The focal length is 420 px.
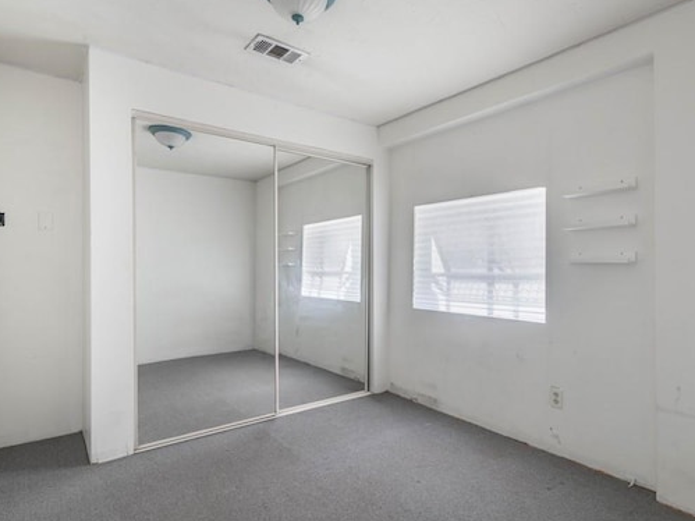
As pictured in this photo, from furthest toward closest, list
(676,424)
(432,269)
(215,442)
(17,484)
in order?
1. (432,269)
2. (215,442)
3. (17,484)
4. (676,424)

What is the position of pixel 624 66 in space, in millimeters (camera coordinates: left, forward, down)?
(-1617, 2337, -1130)

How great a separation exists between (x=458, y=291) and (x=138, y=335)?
2448mm

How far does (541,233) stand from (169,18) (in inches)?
104

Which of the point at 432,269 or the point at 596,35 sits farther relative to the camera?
the point at 432,269

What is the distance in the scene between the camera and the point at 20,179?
3.20 meters

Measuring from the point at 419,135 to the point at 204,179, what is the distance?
1.92 m

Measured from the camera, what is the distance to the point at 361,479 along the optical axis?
2464mm

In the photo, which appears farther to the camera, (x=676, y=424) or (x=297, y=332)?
(x=297, y=332)

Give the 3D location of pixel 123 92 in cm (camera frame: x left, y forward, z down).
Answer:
(146, 292, -110)

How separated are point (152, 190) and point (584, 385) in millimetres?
3368

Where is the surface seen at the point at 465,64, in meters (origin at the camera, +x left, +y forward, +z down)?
(-0.82, 2.85, -1.34)

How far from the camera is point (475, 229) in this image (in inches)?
130

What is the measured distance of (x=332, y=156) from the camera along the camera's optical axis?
394 centimetres

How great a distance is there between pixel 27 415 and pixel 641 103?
453cm

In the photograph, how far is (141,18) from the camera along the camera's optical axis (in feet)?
8.15

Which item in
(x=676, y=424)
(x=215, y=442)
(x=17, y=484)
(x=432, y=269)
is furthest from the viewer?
(x=432, y=269)

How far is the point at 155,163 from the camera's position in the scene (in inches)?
131

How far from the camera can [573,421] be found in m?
2.61

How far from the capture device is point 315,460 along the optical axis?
2738 mm

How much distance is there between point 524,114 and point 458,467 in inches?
96.5

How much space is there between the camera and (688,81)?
2.04 meters

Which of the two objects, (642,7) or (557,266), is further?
(557,266)
